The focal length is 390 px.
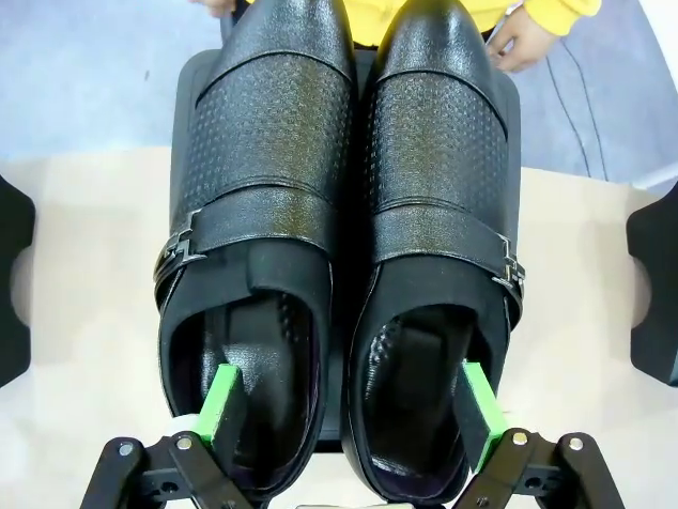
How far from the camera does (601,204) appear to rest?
12.90 inches

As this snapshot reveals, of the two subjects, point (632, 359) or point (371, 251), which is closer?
point (371, 251)

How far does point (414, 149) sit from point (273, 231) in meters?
0.067

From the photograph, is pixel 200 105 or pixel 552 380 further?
pixel 552 380

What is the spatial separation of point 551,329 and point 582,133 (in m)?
1.318

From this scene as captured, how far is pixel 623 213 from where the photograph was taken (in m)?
0.329

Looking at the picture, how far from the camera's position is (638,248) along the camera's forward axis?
1.020ft

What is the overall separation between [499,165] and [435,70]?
0.173 ft

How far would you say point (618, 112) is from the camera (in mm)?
1275

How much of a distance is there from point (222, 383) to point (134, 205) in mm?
250

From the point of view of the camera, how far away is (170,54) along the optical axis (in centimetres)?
121.1

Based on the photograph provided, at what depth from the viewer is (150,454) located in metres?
0.085

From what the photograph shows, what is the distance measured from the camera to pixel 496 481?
0.075 m

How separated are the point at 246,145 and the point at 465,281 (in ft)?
0.320

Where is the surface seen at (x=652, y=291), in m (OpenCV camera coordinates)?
(0.311, 0.035, 0.292)

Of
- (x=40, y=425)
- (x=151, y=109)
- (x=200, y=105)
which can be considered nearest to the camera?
(x=200, y=105)

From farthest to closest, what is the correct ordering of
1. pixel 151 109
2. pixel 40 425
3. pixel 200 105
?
pixel 151 109 → pixel 40 425 → pixel 200 105

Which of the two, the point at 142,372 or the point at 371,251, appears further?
the point at 142,372

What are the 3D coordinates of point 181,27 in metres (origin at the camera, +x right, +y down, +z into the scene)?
(-0.608, -0.880, 1.228)

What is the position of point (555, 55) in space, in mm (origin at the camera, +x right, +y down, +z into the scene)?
(902, -840, 1289)

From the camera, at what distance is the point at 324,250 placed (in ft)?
0.446

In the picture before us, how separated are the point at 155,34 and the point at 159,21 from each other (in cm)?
7.0

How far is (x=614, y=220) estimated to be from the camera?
0.327 m
